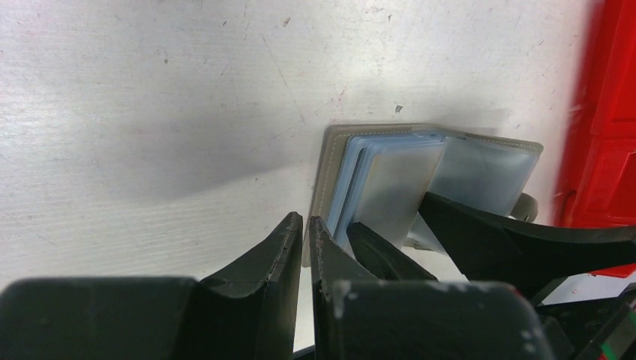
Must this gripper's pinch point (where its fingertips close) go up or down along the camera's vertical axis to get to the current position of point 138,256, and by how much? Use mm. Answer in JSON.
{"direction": "down", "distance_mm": 21}

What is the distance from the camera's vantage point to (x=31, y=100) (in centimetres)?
11.4

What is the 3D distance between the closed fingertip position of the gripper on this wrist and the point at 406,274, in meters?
0.057

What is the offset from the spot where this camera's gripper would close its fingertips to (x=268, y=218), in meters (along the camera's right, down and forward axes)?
(-0.023, 0.004, 0.043)

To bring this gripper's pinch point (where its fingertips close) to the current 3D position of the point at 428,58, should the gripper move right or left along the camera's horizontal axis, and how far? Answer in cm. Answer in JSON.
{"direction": "right", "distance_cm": 6.9}

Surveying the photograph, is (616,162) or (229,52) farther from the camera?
(616,162)

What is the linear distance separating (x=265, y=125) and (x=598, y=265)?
0.563ft

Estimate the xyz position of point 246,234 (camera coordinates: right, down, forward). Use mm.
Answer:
(-41, 30, 191)

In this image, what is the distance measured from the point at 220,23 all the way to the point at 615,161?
0.338 m

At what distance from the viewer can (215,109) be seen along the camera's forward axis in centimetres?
14.5

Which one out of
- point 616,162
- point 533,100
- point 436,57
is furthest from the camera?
point 616,162

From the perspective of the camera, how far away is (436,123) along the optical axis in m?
0.215

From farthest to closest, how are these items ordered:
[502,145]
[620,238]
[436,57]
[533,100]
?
[533,100], [502,145], [436,57], [620,238]

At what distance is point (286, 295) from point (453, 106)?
0.574 ft

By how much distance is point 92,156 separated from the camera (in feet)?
0.434

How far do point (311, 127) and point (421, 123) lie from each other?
79 mm

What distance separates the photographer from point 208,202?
0.169 meters

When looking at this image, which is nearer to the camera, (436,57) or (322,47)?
(322,47)

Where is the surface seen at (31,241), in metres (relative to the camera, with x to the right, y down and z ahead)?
(-0.123, 0.025, 0.139)

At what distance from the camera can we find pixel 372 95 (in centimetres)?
18.0

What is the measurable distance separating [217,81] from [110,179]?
0.209ft

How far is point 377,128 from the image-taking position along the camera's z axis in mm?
194

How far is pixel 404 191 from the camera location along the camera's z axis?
21.7 cm

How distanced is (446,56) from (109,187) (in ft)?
0.624

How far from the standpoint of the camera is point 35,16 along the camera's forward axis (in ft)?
0.340

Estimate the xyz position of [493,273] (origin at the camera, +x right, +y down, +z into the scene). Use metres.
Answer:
(0.108, 0.054, 0.196)

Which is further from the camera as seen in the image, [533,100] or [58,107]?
[533,100]
